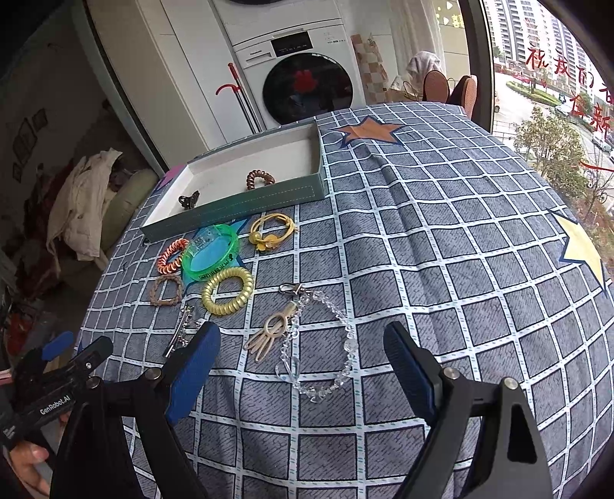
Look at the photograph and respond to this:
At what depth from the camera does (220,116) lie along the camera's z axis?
3.763ft

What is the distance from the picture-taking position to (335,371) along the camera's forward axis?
5.86 inches

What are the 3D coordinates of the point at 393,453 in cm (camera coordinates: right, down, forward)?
(5.7, 11.7, 10.1)

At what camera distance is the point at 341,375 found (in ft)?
0.47

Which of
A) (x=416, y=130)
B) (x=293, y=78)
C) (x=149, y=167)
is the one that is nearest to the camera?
(x=416, y=130)

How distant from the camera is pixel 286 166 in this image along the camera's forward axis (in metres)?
0.35

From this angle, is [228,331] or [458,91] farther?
[458,91]

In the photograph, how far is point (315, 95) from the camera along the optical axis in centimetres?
105.8

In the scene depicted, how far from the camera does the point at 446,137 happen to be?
298 millimetres

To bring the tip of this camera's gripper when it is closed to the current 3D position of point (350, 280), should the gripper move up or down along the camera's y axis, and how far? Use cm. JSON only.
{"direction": "up", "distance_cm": 2.1}

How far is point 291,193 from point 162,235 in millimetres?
215

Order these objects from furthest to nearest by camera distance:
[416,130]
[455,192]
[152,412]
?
[416,130] → [455,192] → [152,412]

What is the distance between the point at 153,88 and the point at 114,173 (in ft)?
1.72

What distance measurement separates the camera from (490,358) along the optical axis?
114 millimetres

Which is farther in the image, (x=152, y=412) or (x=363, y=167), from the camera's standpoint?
(x=363, y=167)

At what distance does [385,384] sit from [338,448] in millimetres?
53

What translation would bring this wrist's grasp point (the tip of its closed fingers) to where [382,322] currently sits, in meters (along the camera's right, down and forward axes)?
(0.058, 0.006, 0.028)

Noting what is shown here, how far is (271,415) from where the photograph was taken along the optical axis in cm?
13.8

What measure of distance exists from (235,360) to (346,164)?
27.8 cm

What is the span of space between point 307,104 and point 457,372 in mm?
1380

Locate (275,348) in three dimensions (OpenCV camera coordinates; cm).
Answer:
(-1.9, 6.6, 17.2)

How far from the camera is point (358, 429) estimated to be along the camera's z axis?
11.8 centimetres

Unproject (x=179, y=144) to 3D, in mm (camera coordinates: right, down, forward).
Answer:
(-610, -592, 967)

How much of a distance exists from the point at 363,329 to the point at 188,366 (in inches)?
4.82

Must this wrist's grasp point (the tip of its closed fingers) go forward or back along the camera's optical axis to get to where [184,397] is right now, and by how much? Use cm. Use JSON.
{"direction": "back", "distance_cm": 6.1}

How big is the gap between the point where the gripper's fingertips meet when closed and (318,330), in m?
0.05

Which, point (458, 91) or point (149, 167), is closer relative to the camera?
point (458, 91)
